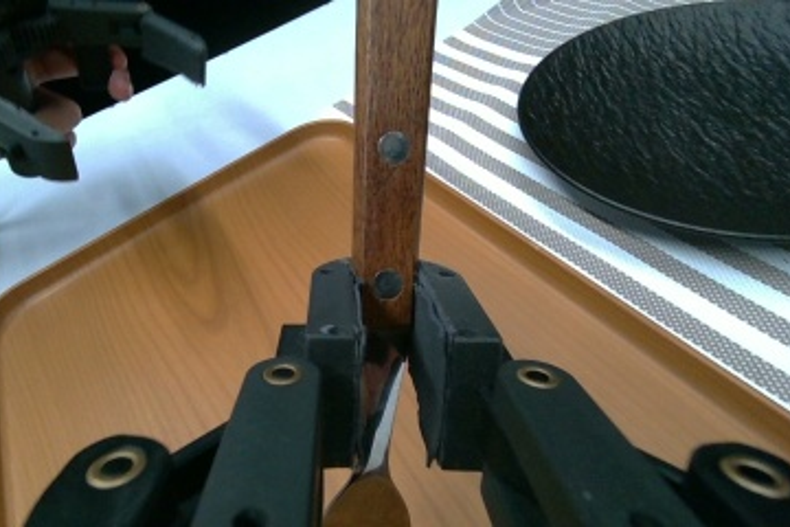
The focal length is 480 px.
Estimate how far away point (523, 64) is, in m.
0.34
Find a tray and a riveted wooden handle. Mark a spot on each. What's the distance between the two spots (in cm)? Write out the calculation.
Tray: pixel (117, 345), depth ≈ 25.4 cm
Riveted wooden handle: pixel (396, 29), depth ≈ 7.8 cm
Gap across the image ≈ 15.0 cm
Depth gap = 25.4 − 7.8 = 17.6 cm
Straight-line distance = √(gap across the image² + depth gap²) = √(15.0² + 17.6²) = 23.1 cm
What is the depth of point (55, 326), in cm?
27.5
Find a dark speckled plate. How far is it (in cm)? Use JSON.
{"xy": [659, 102], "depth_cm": 27.3}
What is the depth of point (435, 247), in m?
0.25
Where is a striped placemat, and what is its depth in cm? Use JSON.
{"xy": [714, 286], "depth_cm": 20.2}
